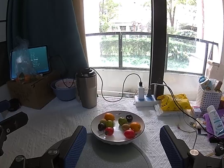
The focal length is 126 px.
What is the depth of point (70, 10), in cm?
41.6
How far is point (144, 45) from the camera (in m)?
1.931
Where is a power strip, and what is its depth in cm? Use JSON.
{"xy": [144, 100], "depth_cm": 57.2}
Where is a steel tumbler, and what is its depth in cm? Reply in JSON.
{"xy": [86, 90], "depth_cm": 51.6}
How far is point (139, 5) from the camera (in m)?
1.086
